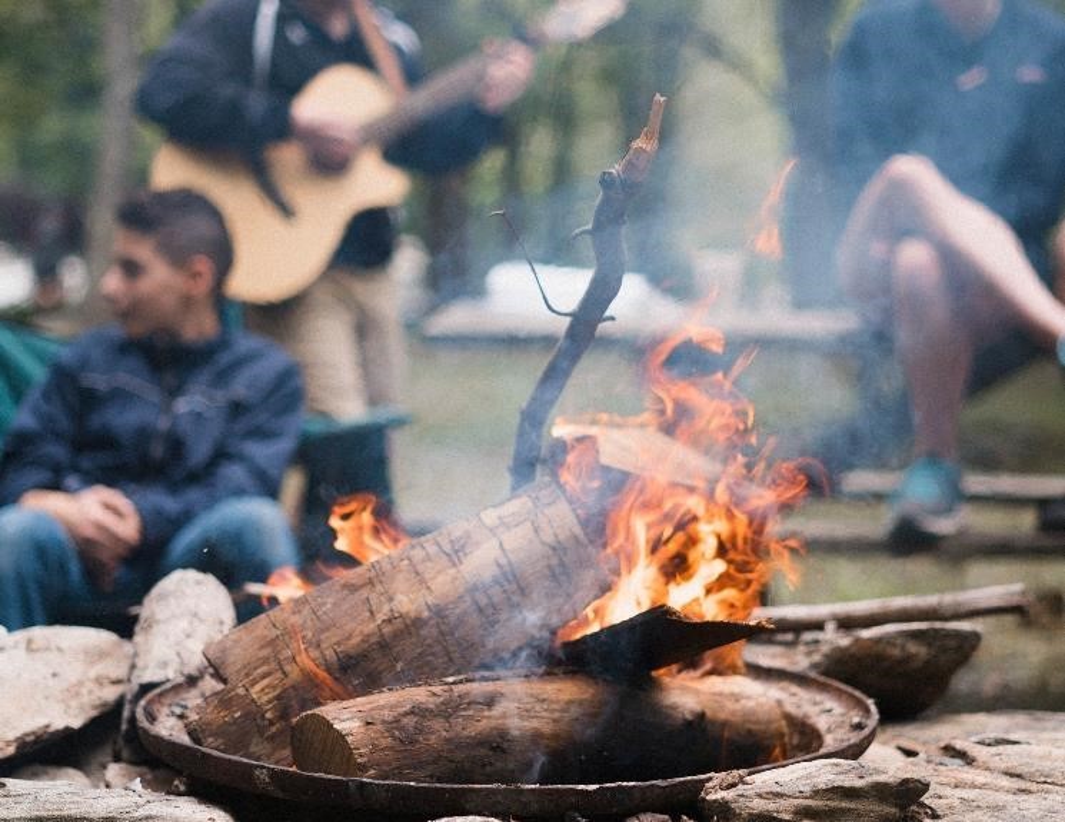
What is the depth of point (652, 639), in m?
2.656
